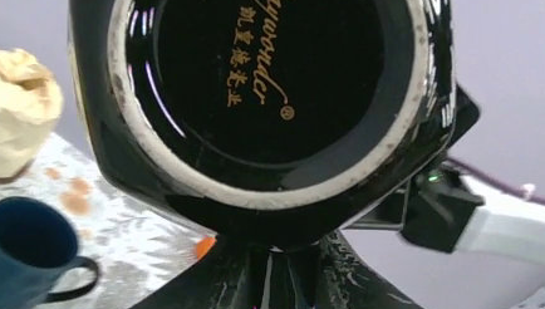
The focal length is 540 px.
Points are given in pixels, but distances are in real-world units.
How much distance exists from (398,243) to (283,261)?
2.629 feet

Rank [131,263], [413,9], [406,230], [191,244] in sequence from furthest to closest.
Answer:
[191,244]
[131,263]
[406,230]
[413,9]

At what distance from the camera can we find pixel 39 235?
1.784 ft

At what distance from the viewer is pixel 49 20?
81.7cm

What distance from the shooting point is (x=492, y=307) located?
2.999 ft

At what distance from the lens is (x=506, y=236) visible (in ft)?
1.527

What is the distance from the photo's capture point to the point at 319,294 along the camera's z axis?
107 mm

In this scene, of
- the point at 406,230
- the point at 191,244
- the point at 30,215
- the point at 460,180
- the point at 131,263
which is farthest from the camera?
the point at 191,244

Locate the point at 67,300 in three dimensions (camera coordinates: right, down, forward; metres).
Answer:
(-0.217, 0.155, 0.573)

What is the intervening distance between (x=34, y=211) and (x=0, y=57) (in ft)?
0.649

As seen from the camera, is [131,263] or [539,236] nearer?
[539,236]

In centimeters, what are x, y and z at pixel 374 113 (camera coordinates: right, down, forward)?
(1.6, -0.6, 8.3)

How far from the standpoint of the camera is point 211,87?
84 millimetres

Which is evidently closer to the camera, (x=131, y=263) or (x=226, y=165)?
(x=226, y=165)

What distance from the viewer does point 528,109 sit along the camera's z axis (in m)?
0.779

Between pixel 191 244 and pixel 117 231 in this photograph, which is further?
pixel 191 244

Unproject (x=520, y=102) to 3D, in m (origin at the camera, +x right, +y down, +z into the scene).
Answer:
(0.363, -0.076, 0.776)

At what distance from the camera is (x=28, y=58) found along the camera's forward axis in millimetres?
635

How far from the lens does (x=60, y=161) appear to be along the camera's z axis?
75.3 centimetres

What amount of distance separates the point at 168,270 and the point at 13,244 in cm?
22.7

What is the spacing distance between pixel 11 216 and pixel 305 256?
479mm

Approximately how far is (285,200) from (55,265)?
1.655 feet
